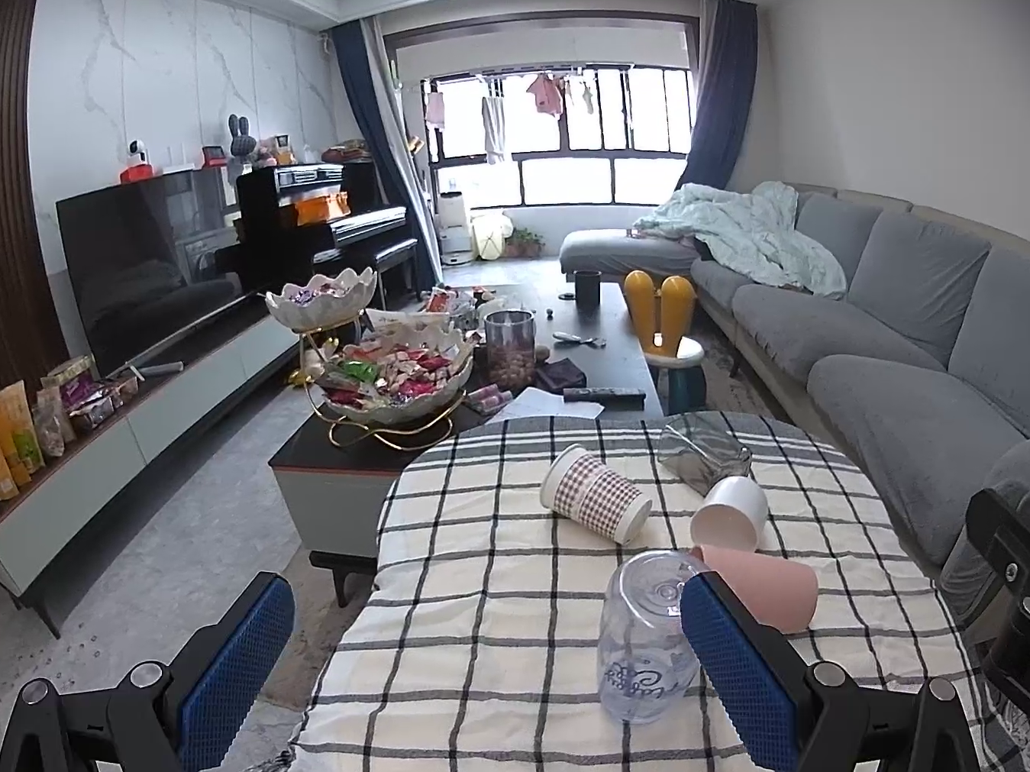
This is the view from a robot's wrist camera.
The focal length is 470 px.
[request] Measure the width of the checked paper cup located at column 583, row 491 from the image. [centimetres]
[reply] It's about 5.9 centimetres across.
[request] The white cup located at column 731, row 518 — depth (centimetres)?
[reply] Somewhere near 36.7 centimetres.
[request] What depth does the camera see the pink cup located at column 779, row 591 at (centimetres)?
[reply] 29.0 centimetres from the camera.
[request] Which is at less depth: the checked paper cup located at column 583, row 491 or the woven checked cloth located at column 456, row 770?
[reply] The woven checked cloth is closer to the camera.
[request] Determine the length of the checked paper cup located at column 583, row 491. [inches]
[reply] My estimate is 4.1 inches.
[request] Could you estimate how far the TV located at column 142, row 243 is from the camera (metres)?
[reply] I'd estimate 1.404 metres.
